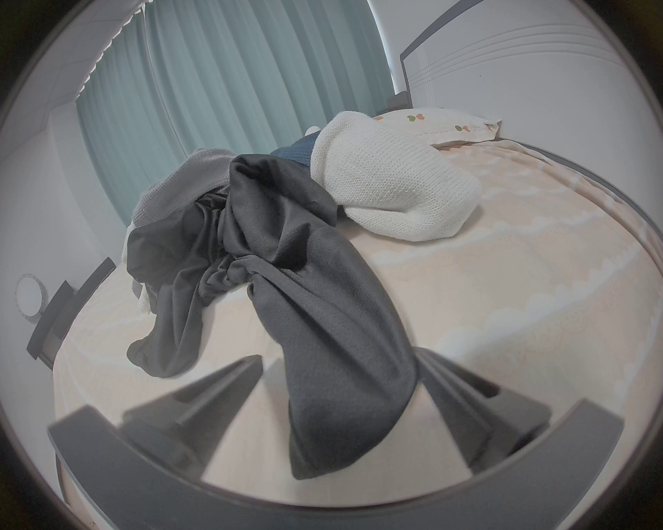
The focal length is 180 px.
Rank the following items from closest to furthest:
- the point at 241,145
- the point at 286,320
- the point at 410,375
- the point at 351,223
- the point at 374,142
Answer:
the point at 410,375 < the point at 286,320 < the point at 374,142 < the point at 351,223 < the point at 241,145

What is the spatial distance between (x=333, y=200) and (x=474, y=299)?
12.8 centimetres

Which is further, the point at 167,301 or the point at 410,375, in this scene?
the point at 167,301

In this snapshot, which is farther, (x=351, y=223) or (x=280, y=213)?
(x=351, y=223)

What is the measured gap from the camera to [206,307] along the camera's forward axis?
0.519 ft

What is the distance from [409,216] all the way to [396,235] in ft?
0.064

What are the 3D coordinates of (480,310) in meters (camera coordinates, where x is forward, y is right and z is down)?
(0.082, 0.085, 0.025)

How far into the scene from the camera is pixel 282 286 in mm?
112

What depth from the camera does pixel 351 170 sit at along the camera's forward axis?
0.133m

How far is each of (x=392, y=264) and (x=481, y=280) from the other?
6.4 cm

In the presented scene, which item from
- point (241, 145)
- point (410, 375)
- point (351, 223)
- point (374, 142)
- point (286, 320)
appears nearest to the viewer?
point (410, 375)

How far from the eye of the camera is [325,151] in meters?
0.135

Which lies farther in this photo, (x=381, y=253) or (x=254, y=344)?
(x=381, y=253)

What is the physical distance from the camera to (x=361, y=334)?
8.5 cm

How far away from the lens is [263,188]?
144mm

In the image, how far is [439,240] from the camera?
135 mm

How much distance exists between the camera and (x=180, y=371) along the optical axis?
0.102 meters

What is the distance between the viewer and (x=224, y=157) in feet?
0.612

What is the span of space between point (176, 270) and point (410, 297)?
0.855ft

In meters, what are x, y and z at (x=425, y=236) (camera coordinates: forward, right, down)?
(0.131, 0.075, -0.023)

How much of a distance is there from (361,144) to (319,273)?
105mm

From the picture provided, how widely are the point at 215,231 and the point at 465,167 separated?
417 millimetres

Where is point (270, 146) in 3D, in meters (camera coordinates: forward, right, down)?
(1.169, -0.459, -0.903)
